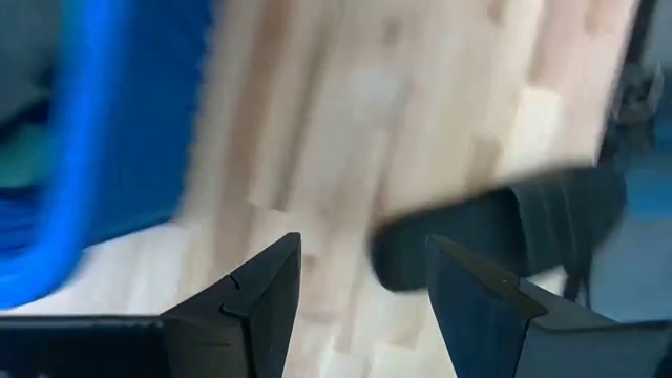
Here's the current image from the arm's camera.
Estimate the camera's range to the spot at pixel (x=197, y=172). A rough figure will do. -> About 15 in
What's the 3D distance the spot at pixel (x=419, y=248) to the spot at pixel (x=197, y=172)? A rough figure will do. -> About 10 in
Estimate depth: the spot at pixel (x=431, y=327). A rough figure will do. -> About 15 in
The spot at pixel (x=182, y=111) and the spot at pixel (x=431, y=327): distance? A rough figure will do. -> About 14 in
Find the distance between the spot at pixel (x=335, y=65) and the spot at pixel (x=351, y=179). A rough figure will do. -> About 5 in
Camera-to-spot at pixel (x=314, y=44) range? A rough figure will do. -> About 15 in
